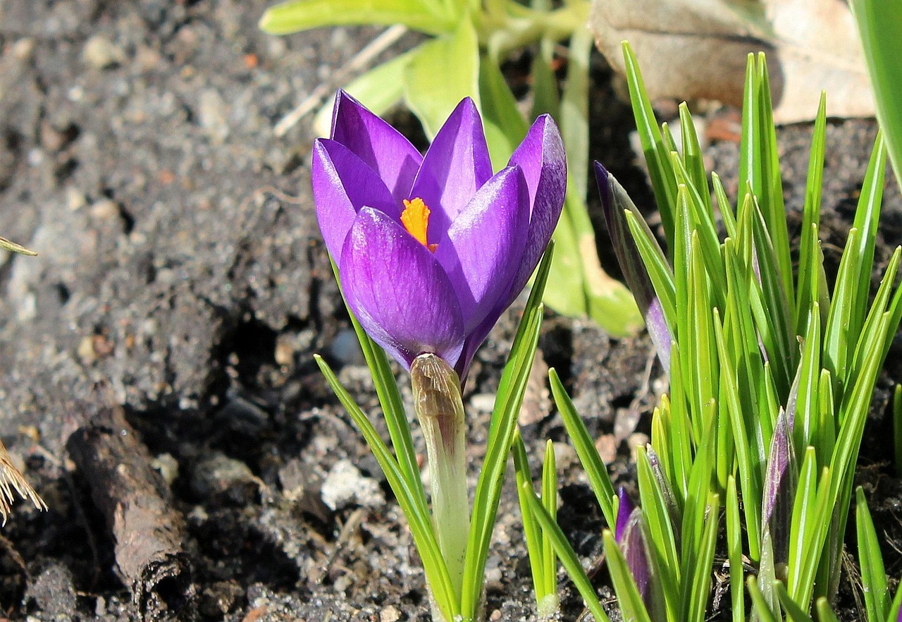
Query: need width of the flower stem at pixel (445, 457)
Result: Approximately 0.6 cm
Query: From where this photo was taken, how far away is the crocus petal at pixel (541, 190)?
Result: Approximately 19.9 cm
Query: Work out how far the flower stem at pixel (445, 457) is from the camera's viewpoint.
Result: Approximately 21.7 cm
Query: the crocus leaf at pixel (501, 438) how wide
Result: Approximately 0.3 cm
Query: Please report the distance between the lens and the crocus leaf at pixel (501, 438).
Result: Approximately 21.2 cm
